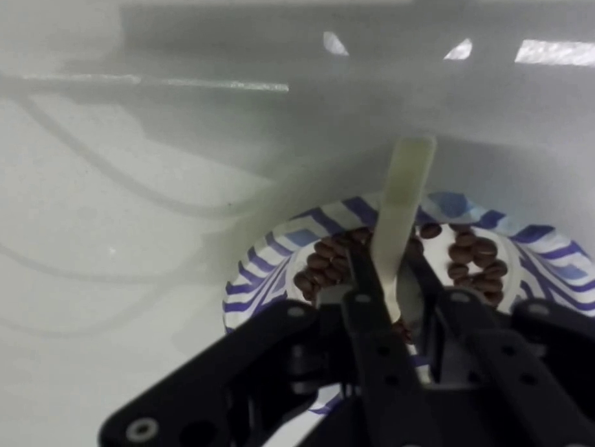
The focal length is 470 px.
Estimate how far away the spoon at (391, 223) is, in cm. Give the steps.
Actual size ≈ 1.2 cm
Edge pixels: (377, 220), (413, 228)
Apparent size = √((413 − 377)² + (228 − 220)²) = 37 px
Distance from the camera = focal length × actual size ÷ apparent size = 470 × 1.2 ÷ 37 = 15.2 cm
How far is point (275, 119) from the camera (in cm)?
17.0
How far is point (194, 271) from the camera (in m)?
0.229
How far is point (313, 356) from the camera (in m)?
0.119
